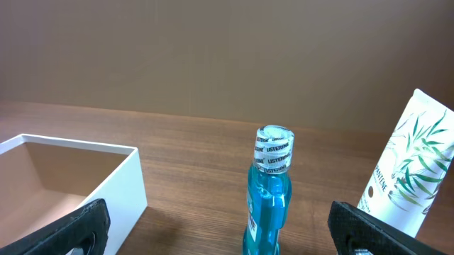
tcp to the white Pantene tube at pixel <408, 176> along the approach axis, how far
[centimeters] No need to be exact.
6 cm
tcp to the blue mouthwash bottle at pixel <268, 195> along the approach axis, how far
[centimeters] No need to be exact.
7 cm
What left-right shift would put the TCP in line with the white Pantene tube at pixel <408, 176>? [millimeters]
Right by 124 mm
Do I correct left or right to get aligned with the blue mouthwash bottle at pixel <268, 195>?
Right
